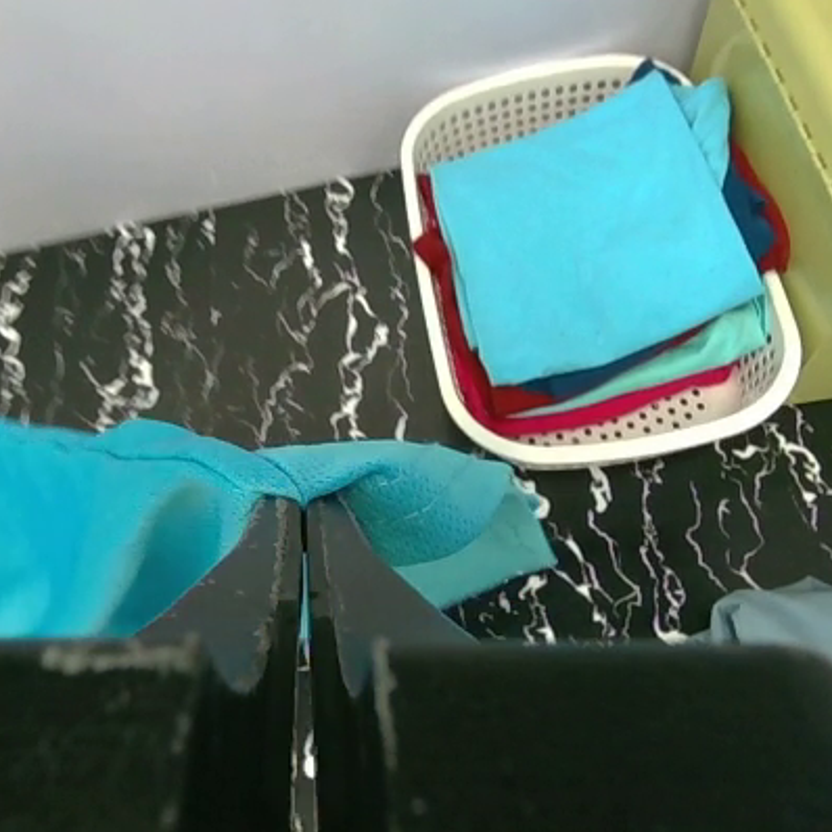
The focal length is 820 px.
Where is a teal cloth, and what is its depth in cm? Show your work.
Position in the image: (590, 230)
Edge pixels: (460, 287), (721, 181)
Size in the image = √((721 - 460)² + (287 - 181)²) = 282 px
Actual size ≈ 19.1 cm
Depth = focal length × actual size / size in the image = 820 × 19.1 / 282 = 55.5 cm
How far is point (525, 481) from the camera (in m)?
0.627
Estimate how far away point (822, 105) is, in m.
0.488
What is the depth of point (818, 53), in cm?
49.8
